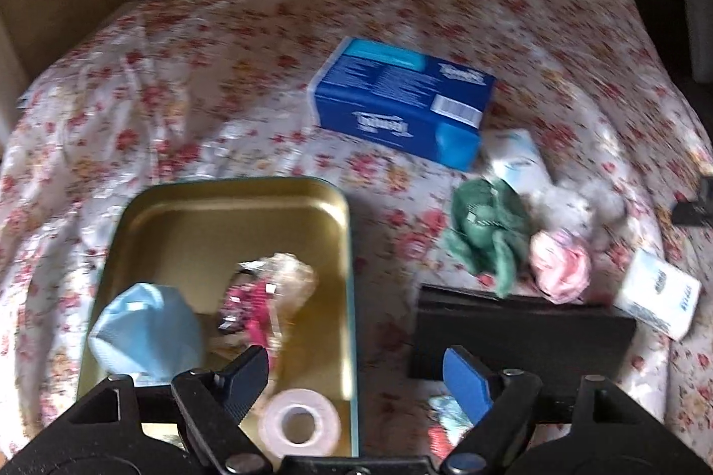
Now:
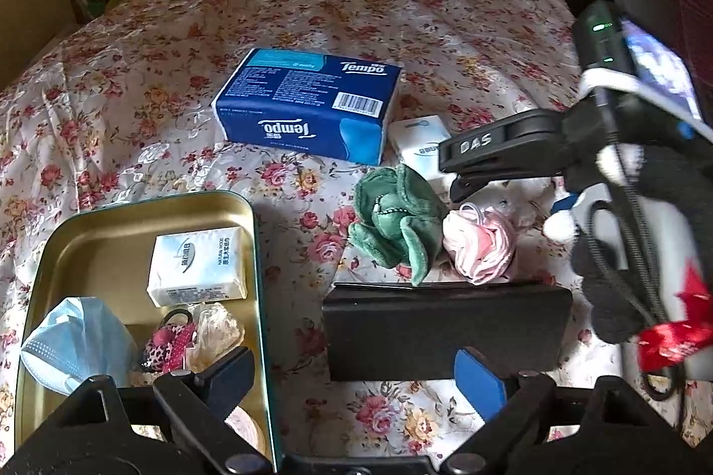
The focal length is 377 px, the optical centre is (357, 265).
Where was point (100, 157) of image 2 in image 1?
[183, 127]
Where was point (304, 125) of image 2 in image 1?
[402, 123]
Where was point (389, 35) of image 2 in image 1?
[476, 37]
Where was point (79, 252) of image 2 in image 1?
[155, 222]
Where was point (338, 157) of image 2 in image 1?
[429, 158]
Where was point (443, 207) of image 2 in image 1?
[532, 224]
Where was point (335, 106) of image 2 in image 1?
[435, 110]
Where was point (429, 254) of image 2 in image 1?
[517, 269]
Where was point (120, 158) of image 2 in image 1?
[201, 130]
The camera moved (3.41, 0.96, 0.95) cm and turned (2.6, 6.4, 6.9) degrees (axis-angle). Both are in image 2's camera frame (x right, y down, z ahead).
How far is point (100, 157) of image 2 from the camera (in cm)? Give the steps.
In image 1: (183, 127)
Lens distortion: too large to triangulate
Depth ~ 30.8 cm
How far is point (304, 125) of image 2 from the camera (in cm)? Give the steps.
In image 1: (402, 123)
Lens distortion: too large to triangulate
Depth ~ 30.0 cm
